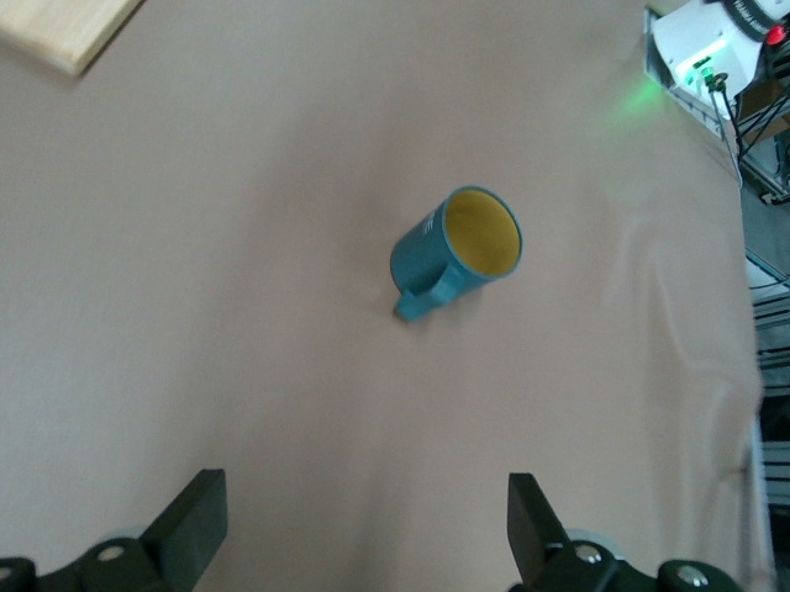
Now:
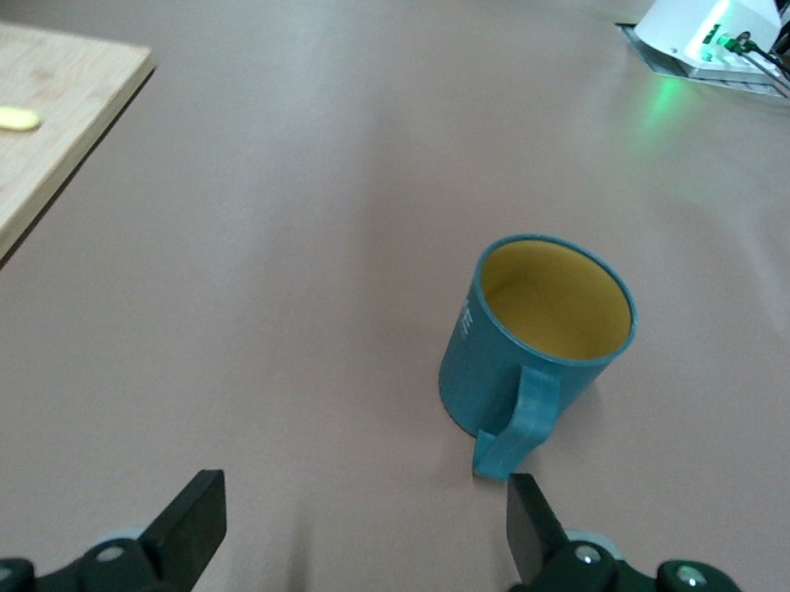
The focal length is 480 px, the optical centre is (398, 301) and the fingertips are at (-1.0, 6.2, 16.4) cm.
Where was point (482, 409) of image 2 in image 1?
[413, 278]
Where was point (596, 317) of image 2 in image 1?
[499, 252]
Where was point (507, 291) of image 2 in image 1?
[459, 215]
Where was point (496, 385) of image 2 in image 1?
[429, 268]
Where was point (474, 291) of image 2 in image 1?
[441, 210]
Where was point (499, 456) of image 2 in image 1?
[413, 306]
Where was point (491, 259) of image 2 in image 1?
[458, 195]
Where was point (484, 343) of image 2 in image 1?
[433, 242]
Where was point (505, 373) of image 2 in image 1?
[437, 263]
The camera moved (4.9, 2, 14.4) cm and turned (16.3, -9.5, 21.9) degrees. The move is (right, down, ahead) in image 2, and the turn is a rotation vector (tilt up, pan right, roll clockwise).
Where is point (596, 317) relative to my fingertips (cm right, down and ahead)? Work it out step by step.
Same point in image 1: (499, 252)
Lens distortion: small
Corrected for the turn = (499, 252) rotated by (-16.3, 9.5, -21.9) degrees = (584, 336)
Parallax in y = 336 − 317 = 19 px
Pixels from centre = 336 − 301 = 35 px
Depth = (focal length × move down − pixels from centre × move ahead) / parallax = (480 × 2 − 35 × 14.4) / 19 = (960 − 504) / 19 = 456 / 19 = 24.0 cm
Right of the camera = (x − centre x) × depth / focal length = (596 − 398) × 24.0 / 480 = 9.9 cm
Down from the camera = (y − centre y) × depth / focal length = (317 − 301) × 24.0 / 480 = 0.8 cm
From the fingertips = (right, down, depth) − fingertips = (9.9, 0.8, 24.0) − (-1.0, 6.2, 16.4) = (10.9, -5.4, 7.6) cm
Would closing now pinch that exact spot? no
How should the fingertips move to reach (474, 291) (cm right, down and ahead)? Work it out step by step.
Same point in image 1: (441, 210)
Lens distortion: small
Corrected for the turn = (441, 210) rotated by (-16.3, 9.5, -21.9) degrees = (508, 319)
Parallax in x = 508 − 474 = 34 px
Pixels from centre = 508 − 398 = 110 px
Depth = (focal length × move right − pixels from centre × move ahead) / parallax = (480 × 4.9 − 110 × 14.4) / 34 = (2352 − 1584) / 34 = 768 / 34 = 22.6 cm
Right of the camera = (x − centre x) × depth / focal length = (474 − 398) × 22.6 / 480 = 3.6 cm
Down from the camera = (y − centre y) × depth / focal length = (291 − 301) × 22.6 / 480 = -0.5 cm
From the fingertips = (right, down, depth) − fingertips = (3.6, -0.5, 22.6) − (-1.0, 6.2, 16.4) = (4.6, -6.7, 6.2) cm
Would closing now pinch that exact spot? no
